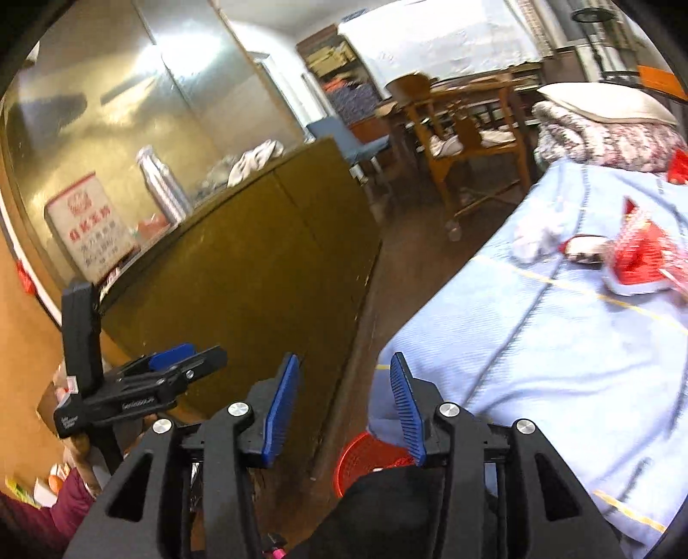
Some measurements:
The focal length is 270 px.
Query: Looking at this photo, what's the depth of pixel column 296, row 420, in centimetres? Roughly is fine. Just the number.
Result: 60
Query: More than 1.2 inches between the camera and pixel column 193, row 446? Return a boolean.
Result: True
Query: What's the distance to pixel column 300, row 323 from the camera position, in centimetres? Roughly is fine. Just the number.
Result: 69
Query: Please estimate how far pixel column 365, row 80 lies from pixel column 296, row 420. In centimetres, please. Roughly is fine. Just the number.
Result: 339
